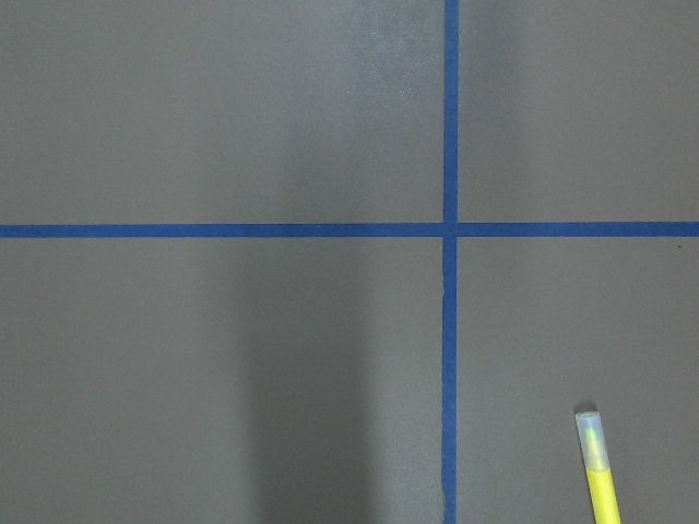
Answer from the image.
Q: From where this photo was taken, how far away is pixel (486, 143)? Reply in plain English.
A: Pixel (486, 143) sits about 354mm away.
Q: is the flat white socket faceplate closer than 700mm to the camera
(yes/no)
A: No flat white socket faceplate in view, so I can't say.
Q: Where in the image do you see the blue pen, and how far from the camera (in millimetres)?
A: I can't spot any blue pen.
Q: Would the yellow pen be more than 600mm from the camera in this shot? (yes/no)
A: No
